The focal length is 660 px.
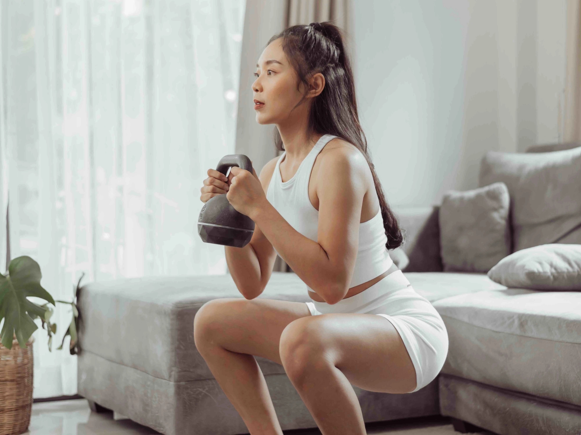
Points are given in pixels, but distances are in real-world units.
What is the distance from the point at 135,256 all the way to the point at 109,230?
0.16 m

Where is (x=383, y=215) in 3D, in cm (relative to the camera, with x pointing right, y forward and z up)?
(21, 146, 0)

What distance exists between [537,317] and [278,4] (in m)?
1.94

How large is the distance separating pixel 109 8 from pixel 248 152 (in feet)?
2.73

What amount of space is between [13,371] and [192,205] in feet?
3.60

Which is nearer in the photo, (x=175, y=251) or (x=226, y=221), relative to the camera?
(x=226, y=221)

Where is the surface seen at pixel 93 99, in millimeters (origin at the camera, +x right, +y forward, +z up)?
(-809, 2696, 485)

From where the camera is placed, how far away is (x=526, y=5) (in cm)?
352

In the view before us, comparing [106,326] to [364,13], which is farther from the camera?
[364,13]

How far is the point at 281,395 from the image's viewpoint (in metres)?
1.85

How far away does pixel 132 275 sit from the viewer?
9.01 ft

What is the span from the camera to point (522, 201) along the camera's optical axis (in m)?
2.74

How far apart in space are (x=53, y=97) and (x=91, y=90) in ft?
0.50

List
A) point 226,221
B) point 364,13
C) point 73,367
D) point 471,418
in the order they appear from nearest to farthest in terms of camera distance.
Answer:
point 226,221, point 471,418, point 73,367, point 364,13

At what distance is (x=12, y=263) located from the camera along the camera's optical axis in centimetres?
199

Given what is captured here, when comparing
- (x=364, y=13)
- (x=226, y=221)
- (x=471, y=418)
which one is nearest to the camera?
(x=226, y=221)

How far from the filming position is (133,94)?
110 inches

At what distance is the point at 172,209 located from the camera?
2850 mm

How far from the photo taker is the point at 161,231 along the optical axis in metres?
2.82

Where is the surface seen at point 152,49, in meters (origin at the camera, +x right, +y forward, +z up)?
(-0.60, 2.85, 0.73)

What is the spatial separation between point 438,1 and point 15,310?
2.63 m

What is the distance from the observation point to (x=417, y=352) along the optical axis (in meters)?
1.23

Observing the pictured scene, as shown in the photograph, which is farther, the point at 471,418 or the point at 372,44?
the point at 372,44
